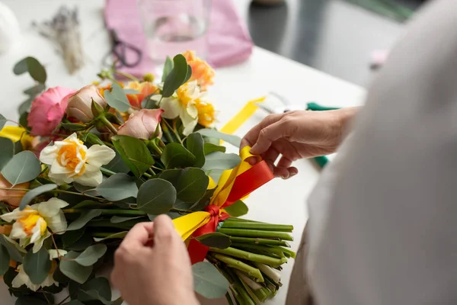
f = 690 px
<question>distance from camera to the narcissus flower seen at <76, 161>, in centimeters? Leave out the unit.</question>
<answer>85.2</answer>
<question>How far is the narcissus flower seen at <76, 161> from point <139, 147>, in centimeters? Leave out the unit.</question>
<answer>8.1</answer>
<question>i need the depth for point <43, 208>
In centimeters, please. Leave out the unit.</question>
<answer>87.1</answer>
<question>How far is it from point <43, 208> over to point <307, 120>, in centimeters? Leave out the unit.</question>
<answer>35.8</answer>
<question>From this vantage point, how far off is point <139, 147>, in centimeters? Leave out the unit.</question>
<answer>88.4</answer>
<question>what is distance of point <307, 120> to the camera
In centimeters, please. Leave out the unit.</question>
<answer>92.0</answer>
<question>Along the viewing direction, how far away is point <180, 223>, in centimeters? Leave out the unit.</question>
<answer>88.2</answer>
